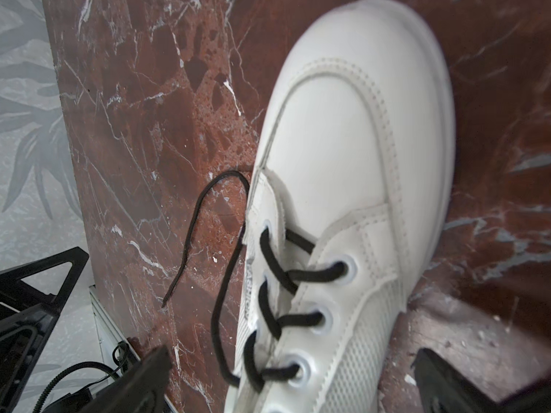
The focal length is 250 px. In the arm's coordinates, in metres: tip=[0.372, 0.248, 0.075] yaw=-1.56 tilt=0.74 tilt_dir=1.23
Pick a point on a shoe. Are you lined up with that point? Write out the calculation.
Shoe: at (349, 190)
Spot straight below the gripper: (285, 359)
Offset right in the picture ~ 0.014 m
Offset up in the picture ~ 0.060 m
Picture right, in the arm's axes = (cos(yaw), sin(yaw)) = (cos(-1.56), sin(-1.56)) = (0.011, -1.000)
Picture up, in the arm's axes = (-sin(yaw), cos(yaw)) = (1.000, 0.011)
Move = offset right * picture right + offset up * picture up = 0.014 * (0.011, -1.000) + 0.060 * (1.000, 0.011) = (0.060, -0.013) m
Target = tip + move = (0.372, 0.248) + (0.060, -0.013) = (0.432, 0.235) m
Length of the move = sqrt(0.060**2 + (-0.013)**2) = 0.061 m
Lined up (within 0.02 m)? 0.061 >= 0.02, so no
